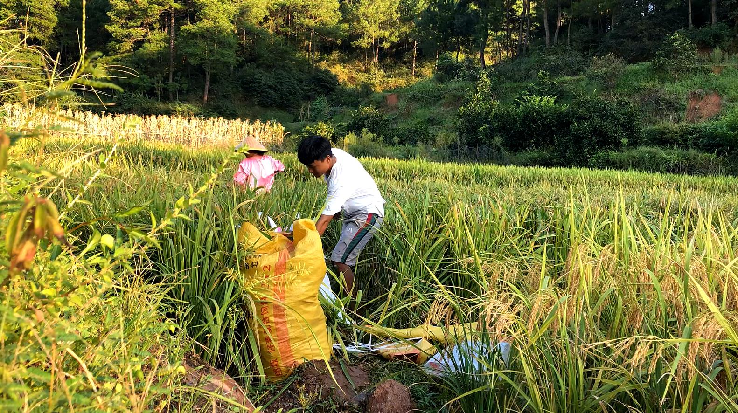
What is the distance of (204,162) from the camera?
7.80m

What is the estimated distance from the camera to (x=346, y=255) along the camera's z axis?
316 cm

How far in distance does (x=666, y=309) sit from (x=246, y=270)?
184cm

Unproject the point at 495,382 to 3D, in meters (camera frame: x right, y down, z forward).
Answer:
(0.48, 0.66, 1.71)

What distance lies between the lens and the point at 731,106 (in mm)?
13961

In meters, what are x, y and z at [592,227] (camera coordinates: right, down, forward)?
(1.06, 0.10, 2.15)

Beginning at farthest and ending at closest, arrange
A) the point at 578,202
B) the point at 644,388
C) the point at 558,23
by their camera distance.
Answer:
the point at 558,23
the point at 578,202
the point at 644,388

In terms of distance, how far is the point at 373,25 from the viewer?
38.3 metres

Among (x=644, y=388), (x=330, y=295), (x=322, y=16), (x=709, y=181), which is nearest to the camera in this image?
(x=644, y=388)

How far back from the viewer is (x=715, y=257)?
1.97m

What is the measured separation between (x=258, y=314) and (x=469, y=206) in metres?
1.86

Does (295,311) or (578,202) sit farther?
(578,202)

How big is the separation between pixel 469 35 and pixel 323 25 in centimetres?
1265

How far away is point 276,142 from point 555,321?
1383cm

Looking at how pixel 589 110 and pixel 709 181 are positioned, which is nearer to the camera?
pixel 709 181

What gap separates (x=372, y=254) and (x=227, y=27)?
30.9 meters

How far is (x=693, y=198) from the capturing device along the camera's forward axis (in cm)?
446

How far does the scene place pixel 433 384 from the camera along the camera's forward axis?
2088mm

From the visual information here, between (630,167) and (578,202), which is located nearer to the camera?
(578,202)

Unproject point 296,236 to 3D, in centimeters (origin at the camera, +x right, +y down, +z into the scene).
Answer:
(-38, 16, 237)

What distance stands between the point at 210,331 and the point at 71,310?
1.00 m

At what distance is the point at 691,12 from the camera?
2042 cm

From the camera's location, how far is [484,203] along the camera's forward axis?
13.1ft
